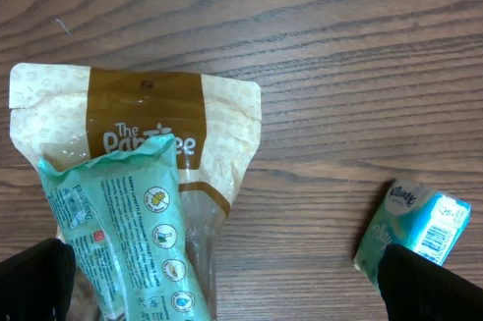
how far the green packet at [114, 199] from gripper fingers
[inches] Roughly is fine. Answer in JSON. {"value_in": 3}
Estimate the straight-line distance from the gripper tips to the small teal tissue packet at [420, 221]. [inches] Roughly is fine. Answer in JSON. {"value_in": 6}
